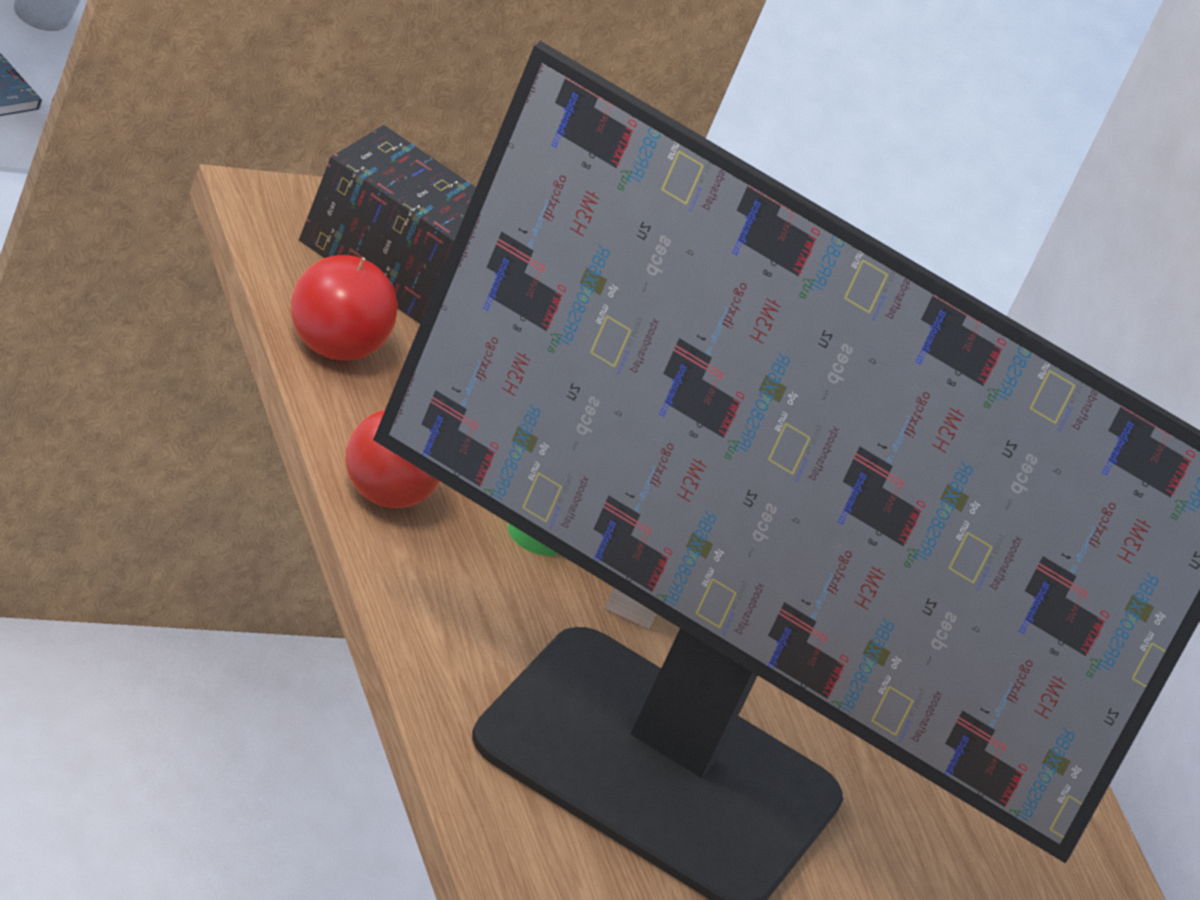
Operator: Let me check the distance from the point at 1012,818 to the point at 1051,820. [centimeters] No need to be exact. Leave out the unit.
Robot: 3
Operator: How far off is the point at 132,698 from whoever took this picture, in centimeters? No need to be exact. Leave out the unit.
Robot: 422
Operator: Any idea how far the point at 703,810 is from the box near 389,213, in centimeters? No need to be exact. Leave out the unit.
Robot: 54
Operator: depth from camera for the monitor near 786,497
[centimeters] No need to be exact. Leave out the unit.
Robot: 314
